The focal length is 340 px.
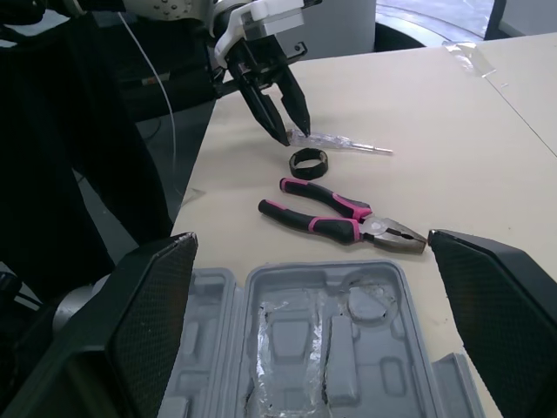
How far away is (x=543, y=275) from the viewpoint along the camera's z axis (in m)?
0.065

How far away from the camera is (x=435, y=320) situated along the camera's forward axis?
24.3cm

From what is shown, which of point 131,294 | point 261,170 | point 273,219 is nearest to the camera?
point 131,294

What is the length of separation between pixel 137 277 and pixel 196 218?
28.5 cm

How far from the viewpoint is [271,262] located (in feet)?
0.970

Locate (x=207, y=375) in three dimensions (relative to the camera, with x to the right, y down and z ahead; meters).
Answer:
(-0.048, 0.108, 0.222)

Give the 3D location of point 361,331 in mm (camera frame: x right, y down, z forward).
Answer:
(56, 84, 236)

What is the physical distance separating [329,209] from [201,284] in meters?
0.139

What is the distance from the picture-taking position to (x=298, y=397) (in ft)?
0.692

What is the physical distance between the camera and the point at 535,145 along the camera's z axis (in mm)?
377

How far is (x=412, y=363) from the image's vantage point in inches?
8.41

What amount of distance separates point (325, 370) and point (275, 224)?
0.473ft

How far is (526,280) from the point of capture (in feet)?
0.210

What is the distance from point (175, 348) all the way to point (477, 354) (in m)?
0.071

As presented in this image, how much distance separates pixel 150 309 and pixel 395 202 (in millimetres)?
301

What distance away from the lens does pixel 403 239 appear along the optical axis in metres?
0.280

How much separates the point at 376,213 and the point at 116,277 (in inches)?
11.26

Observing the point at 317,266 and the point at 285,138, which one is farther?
the point at 285,138

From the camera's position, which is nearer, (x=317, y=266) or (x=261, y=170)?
(x=317, y=266)

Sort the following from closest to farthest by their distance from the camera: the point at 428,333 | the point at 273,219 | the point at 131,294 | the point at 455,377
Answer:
the point at 131,294 < the point at 455,377 < the point at 428,333 < the point at 273,219

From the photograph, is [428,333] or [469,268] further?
[428,333]

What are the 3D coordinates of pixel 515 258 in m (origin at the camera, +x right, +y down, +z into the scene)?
(0.048, 0.010, 0.069)

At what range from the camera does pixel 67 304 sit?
369 millimetres
